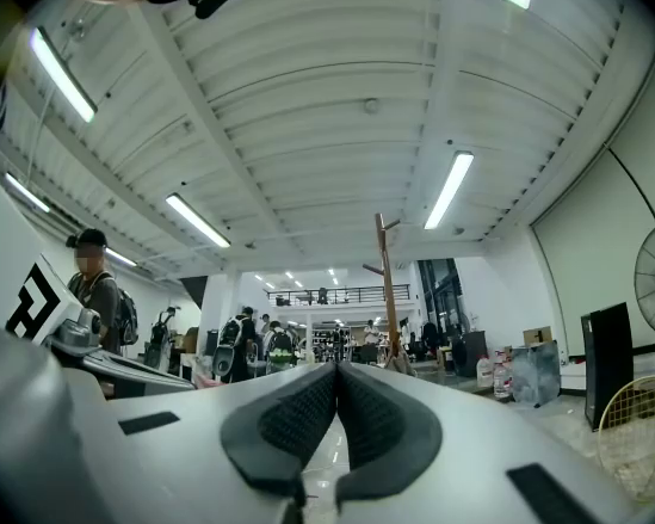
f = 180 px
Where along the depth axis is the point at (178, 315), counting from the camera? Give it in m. 5.579 meters
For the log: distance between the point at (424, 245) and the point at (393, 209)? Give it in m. 1.598 meters
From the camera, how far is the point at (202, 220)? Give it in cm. 250.1 centimeters
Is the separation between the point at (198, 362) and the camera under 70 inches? no
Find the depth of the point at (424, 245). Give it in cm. 390.7 centimeters
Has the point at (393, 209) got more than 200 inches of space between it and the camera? no
